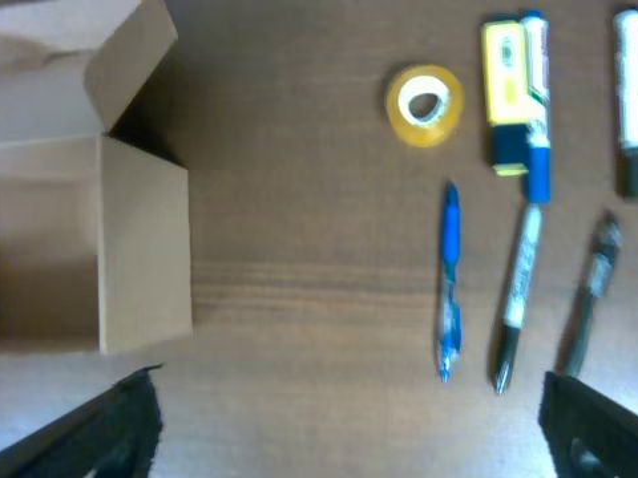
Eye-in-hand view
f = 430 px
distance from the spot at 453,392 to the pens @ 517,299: 8.4 centimetres.
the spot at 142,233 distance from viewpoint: 30.1 centimetres.
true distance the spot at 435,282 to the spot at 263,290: 13.5 centimetres.
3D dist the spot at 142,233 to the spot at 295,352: 14.3 centimetres.
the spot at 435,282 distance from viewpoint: 32.0 centimetres.
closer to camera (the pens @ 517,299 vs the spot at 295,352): The pens @ 517,299.
